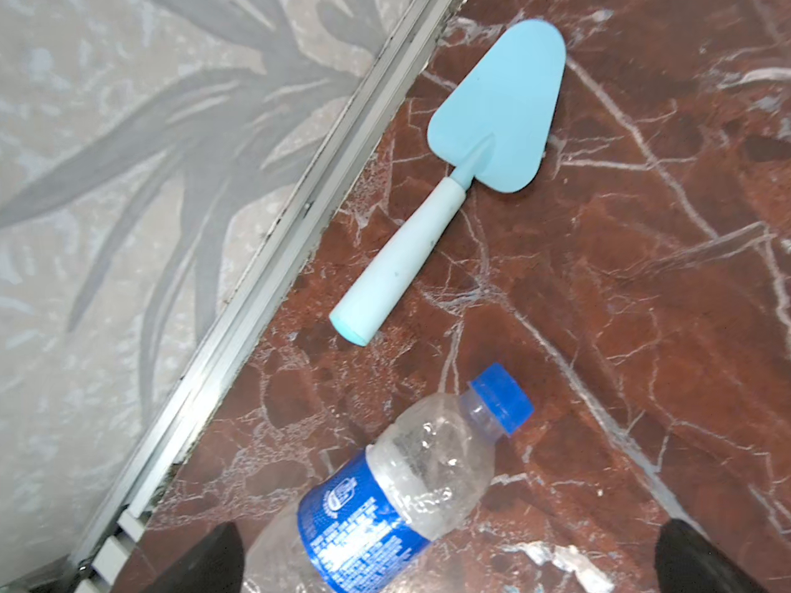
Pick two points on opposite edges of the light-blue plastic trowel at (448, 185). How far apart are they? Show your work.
Actual span ≈ 19.1 cm
Edge pixels: (332, 322), (564, 51)
Apparent span = sqrt((564 - 332)^2 + (322 - 51)^2) = 357 px
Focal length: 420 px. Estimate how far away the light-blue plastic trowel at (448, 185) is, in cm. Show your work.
Depth = focal length * actual span / apparent span = 420 * 19.1 / 357 = 22.5 cm
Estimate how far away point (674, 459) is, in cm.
20.9
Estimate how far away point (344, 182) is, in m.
0.284
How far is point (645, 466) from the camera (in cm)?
21.1
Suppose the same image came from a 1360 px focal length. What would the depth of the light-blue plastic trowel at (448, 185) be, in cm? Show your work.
Depth = focal length * actual span / apparent span = 1360 * 19.1 / 357 = 72.8 cm
